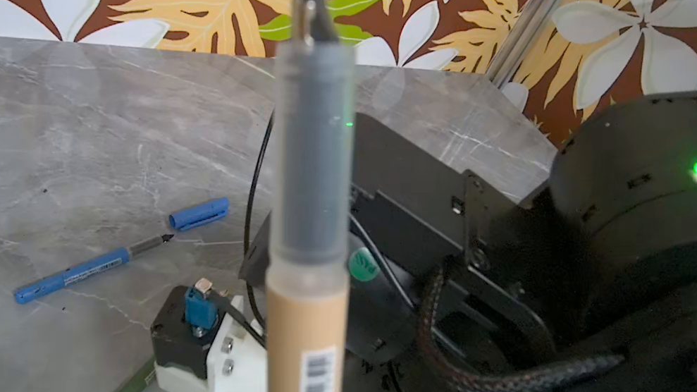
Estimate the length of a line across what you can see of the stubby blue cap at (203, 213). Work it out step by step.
Physical size ~ 5.7 cm
Endpoints: (169, 224), (229, 205)
Apparent size = sqrt((229 - 169)**2 + (224 - 205)**2) = 63 px
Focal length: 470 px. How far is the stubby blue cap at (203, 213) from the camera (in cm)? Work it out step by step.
Depth = focal length * physical size / apparent size = 470 * 5.7 / 63 = 42.5 cm
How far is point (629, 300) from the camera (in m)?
0.125
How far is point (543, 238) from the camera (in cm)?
16.8
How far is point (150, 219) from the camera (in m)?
0.413
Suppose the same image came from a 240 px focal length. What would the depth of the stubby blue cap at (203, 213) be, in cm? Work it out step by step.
Depth = focal length * physical size / apparent size = 240 * 5.7 / 63 = 21.7 cm
